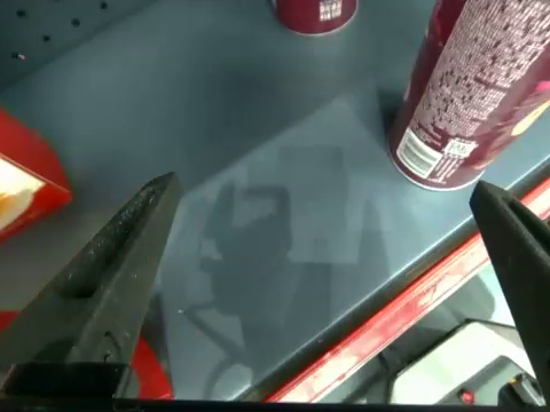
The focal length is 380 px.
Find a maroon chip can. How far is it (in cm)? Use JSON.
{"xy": [314, 17], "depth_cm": 27.2}
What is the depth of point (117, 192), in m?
0.258
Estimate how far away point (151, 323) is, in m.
0.230
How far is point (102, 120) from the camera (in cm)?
27.7
